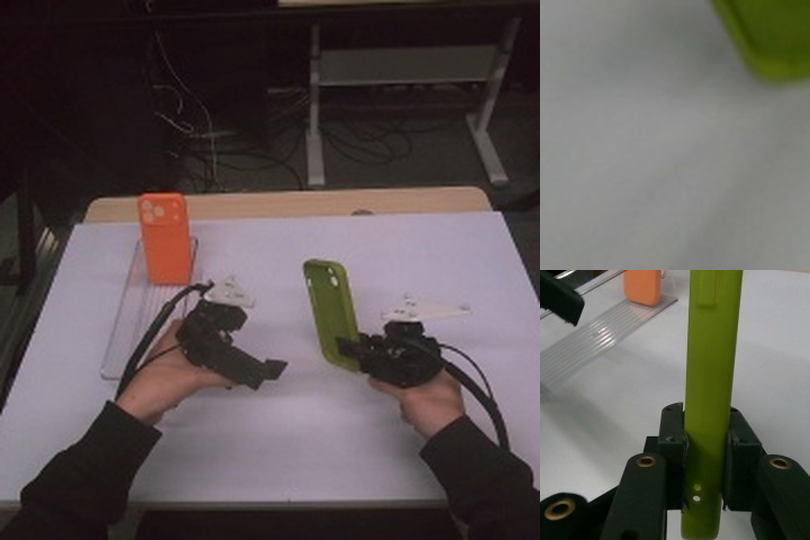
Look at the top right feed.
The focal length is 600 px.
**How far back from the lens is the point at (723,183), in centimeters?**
Roughly 19.8 centimeters.

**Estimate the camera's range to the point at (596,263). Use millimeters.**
Roughly 180 millimeters.

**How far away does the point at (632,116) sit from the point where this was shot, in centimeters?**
Roughly 20.6 centimeters.

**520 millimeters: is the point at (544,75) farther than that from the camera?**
No.

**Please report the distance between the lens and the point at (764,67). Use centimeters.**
Roughly 19.3 centimeters.

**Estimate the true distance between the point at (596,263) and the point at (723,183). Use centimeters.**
Roughly 5.0 centimeters.

